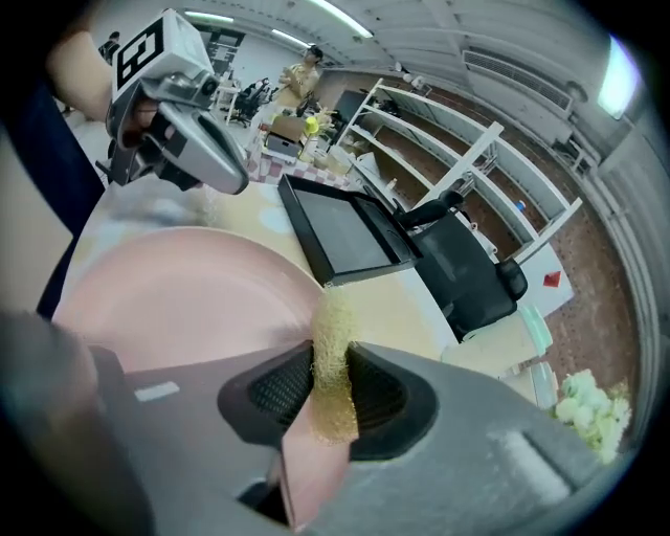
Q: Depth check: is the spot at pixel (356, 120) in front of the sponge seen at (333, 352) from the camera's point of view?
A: no
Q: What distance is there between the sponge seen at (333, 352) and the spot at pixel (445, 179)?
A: I get 1.83 metres.
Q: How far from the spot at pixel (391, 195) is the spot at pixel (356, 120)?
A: ~1.70 metres
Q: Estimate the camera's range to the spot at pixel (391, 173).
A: It's 2.14 metres away.
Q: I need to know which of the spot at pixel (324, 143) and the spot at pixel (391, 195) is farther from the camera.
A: The spot at pixel (324, 143) is further.
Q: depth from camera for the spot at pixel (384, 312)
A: It's 0.24 metres away.
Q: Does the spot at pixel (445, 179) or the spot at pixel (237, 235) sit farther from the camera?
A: The spot at pixel (445, 179) is further.
